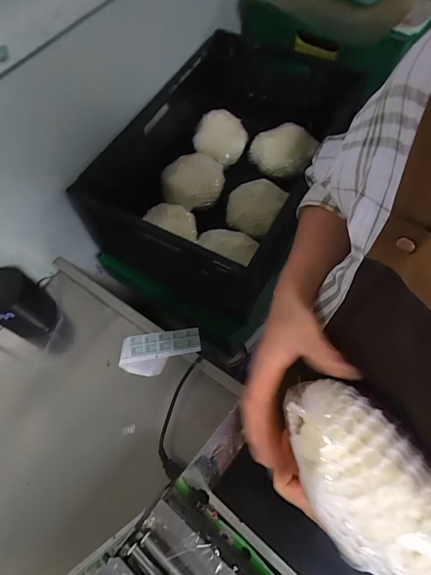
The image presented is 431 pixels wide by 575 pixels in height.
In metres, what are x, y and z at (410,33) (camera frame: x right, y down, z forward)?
(0.426, -0.553, 0.776)

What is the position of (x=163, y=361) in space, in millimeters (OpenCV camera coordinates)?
(-103, 147, 704)

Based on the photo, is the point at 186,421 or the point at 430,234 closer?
the point at 430,234

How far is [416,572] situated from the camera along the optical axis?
8.60 inches

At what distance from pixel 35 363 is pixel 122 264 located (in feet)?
0.997

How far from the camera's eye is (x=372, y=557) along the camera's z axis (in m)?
0.228

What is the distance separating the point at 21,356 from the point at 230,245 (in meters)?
0.536

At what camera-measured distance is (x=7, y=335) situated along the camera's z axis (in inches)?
30.51

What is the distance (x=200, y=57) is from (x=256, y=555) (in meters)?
1.080

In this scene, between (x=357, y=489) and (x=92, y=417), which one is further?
(x=92, y=417)

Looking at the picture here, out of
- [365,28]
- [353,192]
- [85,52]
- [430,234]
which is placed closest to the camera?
[430,234]

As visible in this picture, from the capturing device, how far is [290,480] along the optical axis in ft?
1.156

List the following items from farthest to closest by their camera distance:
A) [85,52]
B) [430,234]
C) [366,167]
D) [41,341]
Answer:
[41,341] → [85,52] → [366,167] → [430,234]

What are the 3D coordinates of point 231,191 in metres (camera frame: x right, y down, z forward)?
(0.040, -0.242, 0.896)

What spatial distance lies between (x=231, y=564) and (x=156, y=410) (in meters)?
0.305

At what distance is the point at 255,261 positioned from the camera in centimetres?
60.0

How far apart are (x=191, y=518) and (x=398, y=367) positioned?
0.368 meters

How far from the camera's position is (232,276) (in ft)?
2.038

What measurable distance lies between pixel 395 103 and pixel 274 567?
0.569 metres

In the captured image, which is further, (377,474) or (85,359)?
(85,359)

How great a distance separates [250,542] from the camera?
0.501 meters

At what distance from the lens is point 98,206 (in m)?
0.660

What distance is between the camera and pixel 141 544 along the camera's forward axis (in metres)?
0.461
